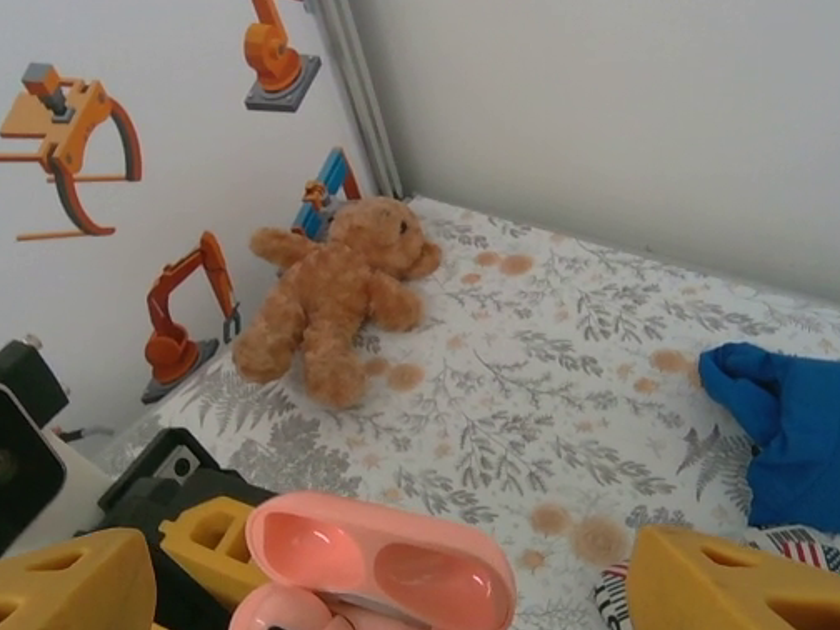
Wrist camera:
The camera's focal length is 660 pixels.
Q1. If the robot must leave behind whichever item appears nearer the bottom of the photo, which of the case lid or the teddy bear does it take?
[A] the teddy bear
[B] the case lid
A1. [A]

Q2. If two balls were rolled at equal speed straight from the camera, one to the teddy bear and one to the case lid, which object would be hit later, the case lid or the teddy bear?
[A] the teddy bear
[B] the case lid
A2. [A]

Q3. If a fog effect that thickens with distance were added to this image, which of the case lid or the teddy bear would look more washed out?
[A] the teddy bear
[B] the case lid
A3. [A]

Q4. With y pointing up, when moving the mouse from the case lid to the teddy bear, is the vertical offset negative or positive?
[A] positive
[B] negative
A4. [A]

